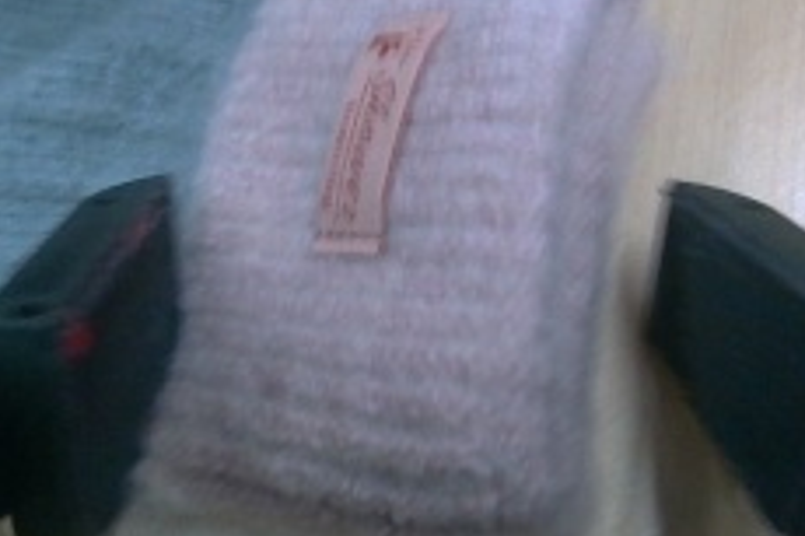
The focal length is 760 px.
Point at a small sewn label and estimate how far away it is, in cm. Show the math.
Position in the image: (393, 57)
Edges: (342, 253), (406, 23)
Span in the image = sqrt((406 - 342)^2 + (253 - 23)^2) = 239 px
True span: about 3.1 cm
Depth = focal length * true span / span in the image = 760 * 3.1 / 239 = 9.9 cm
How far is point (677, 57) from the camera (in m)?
0.126
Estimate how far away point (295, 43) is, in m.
0.105
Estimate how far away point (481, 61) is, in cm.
9.9
